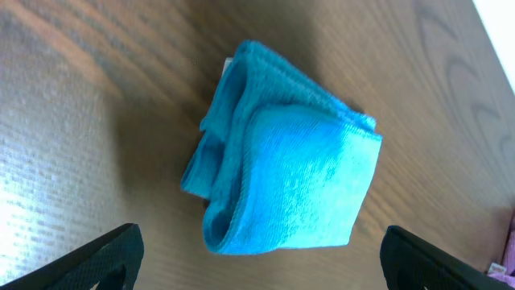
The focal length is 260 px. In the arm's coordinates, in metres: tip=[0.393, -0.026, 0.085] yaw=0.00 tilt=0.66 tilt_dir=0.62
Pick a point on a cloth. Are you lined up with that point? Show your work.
Cloth: pixel (282, 166)
Where the gripper would land, going straight down: (189, 188)
Gap right in the image ≈ 0.053 m
Gap up in the image ≈ 0.014 m
Image right, in the arm's axes = (cos(yaw), sin(yaw)) = (cos(0.00), sin(0.00)) = (1.000, 0.000)
Image up, in the arm's axes = (-sin(yaw), cos(yaw)) = (0.000, 1.000)
Move = gap right × image right + gap up × image up = 0.053 × (1.000, 0.000) + 0.014 × (0.000, 1.000) = (0.053, 0.014) m
Goal = tip + move = (0.393, -0.026) + (0.053, 0.014) = (0.446, -0.012) m
Length of the move = √(0.053² + 0.014²) = 0.055 m
Lined up (within 0.02 m)? 0.055 ≥ 0.02, so no
